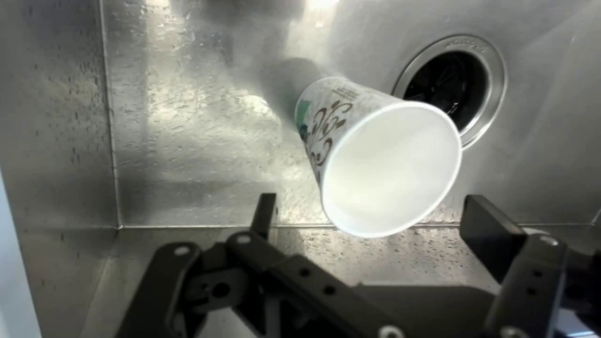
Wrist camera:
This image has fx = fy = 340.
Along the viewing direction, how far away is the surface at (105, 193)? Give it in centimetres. 24.8 cm
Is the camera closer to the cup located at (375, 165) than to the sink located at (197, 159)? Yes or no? yes
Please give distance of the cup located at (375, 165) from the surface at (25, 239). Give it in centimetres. 17.7 cm
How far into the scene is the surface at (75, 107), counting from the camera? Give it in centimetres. 18.2 cm
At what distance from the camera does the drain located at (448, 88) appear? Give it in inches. 13.0 in
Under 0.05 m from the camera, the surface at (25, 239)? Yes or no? no
